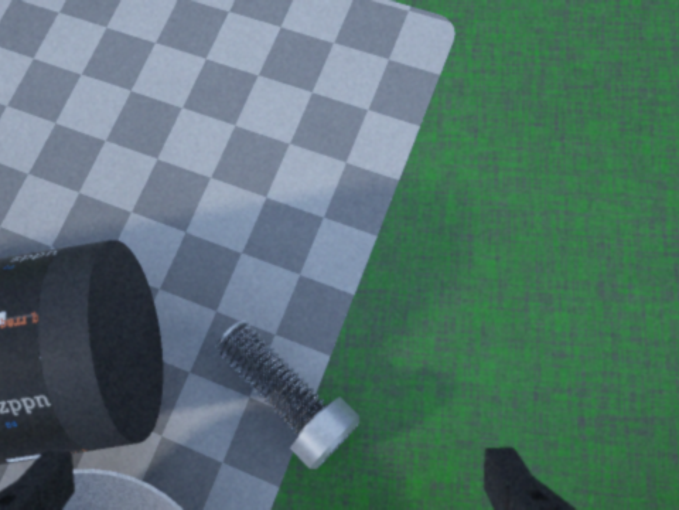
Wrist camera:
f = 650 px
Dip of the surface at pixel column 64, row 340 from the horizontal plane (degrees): 7
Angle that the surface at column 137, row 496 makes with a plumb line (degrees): 32
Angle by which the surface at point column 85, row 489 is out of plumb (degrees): 32
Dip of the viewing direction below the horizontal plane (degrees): 74
